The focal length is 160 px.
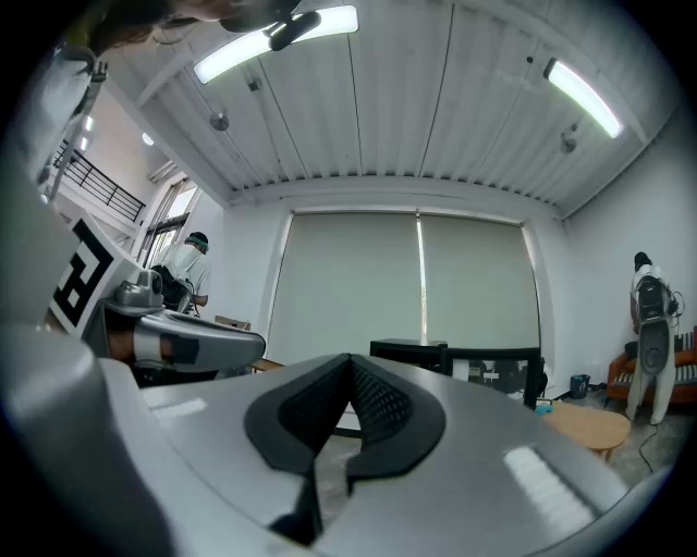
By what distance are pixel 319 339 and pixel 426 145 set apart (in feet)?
7.789

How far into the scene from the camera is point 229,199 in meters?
2.085

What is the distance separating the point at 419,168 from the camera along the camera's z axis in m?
1.675

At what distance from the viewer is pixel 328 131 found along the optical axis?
1346 millimetres

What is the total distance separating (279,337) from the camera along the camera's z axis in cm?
172.9

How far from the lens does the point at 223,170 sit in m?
1.713

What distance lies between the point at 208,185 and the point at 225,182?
12.86 inches

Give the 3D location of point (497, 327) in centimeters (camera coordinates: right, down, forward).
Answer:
(169.5, 61.6, 148.1)

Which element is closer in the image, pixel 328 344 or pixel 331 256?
pixel 328 344

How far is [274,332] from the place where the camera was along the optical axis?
175.0 centimetres

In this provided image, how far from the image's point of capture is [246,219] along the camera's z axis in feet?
6.657

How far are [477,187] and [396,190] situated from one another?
3.678 ft

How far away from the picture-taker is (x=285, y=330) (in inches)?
68.70

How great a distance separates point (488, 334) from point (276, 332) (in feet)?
7.978

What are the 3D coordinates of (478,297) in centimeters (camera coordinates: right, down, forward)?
(147.4, 26.1, 160.6)

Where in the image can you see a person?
(640, 388)

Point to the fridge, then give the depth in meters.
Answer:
[410,354], 0.783 meters
